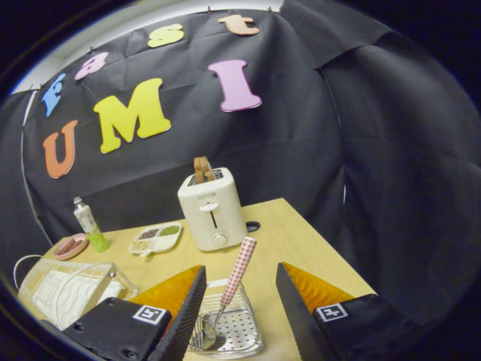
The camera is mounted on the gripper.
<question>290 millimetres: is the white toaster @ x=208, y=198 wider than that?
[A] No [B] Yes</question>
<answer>A</answer>
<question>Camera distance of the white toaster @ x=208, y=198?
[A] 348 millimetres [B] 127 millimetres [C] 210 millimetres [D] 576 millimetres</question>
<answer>A</answer>
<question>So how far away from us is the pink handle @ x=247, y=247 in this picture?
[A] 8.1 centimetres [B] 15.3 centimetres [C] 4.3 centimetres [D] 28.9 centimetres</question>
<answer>B</answer>
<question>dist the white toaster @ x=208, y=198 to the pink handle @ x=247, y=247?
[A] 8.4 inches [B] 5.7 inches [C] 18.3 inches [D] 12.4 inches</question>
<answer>A</answer>
